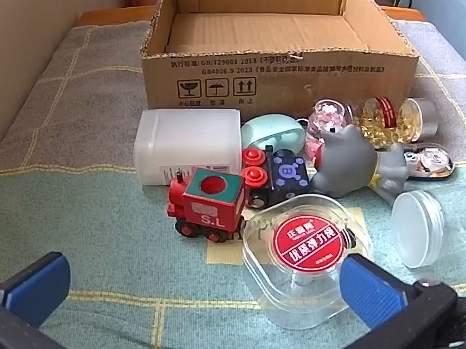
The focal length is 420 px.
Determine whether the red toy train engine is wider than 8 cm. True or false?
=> False.
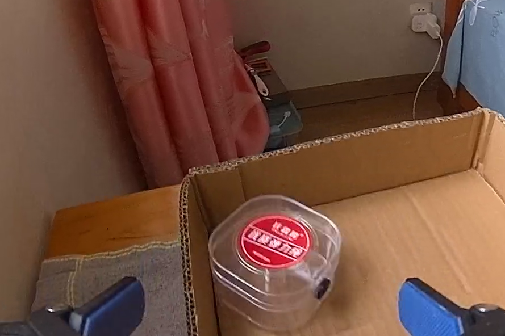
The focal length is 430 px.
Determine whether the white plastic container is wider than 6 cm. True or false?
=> True.
